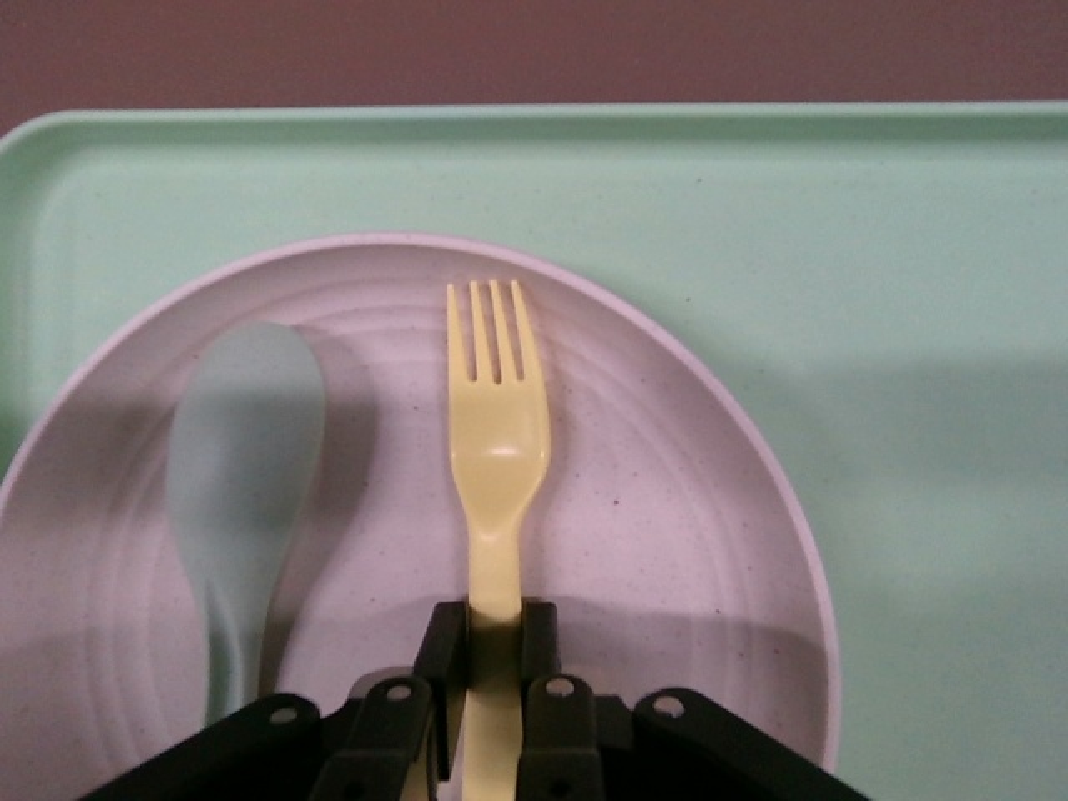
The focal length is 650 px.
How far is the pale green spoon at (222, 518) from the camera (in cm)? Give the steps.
Physical size ≈ 2.8 cm
Endpoints: (168, 505), (291, 536)
Size in pixels = √((291 − 168)² + (536 − 505)²) = 127 px
Depth = focal length × physical size / size in pixels = 650 × 2.8 / 127 = 14.3 cm
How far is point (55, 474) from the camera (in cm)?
15.3
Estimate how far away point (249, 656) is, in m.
0.160
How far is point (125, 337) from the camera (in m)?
0.147
